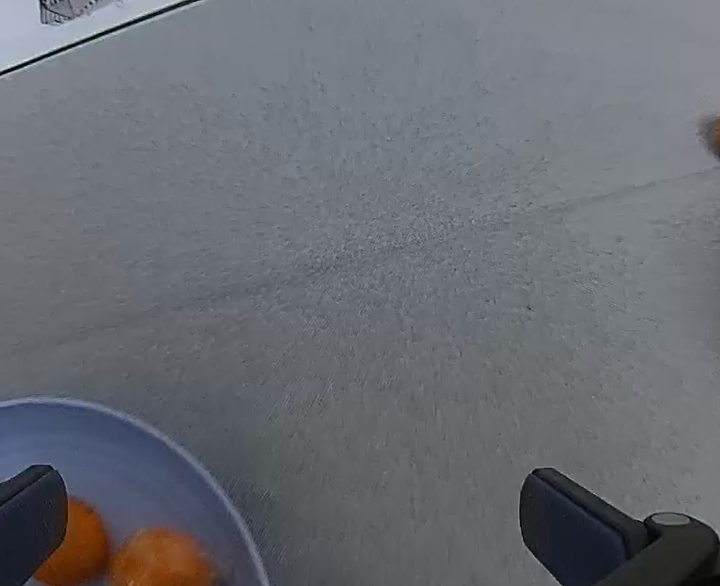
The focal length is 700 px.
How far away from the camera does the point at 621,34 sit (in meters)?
0.376

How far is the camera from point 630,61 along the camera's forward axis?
1.204 feet

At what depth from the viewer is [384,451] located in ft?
0.902

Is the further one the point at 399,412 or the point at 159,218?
the point at 159,218

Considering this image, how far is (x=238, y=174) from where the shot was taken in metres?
0.342

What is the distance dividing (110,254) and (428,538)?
19.8 cm

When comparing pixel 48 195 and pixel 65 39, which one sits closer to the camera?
pixel 48 195

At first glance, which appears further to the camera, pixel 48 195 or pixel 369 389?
pixel 48 195

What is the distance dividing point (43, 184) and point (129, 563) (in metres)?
0.215

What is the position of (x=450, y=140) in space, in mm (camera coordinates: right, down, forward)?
(46, -76, 345)

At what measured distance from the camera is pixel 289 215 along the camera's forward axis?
0.329m

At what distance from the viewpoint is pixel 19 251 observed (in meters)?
0.327

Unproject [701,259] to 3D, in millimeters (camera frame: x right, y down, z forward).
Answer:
(166, -17, 310)

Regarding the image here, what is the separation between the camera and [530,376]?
287 mm

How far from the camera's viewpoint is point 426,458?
0.273 meters

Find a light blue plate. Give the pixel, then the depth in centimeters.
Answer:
(94, 439), 26.1 centimeters

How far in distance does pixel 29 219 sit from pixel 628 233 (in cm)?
30.1

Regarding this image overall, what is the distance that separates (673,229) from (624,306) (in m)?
0.053
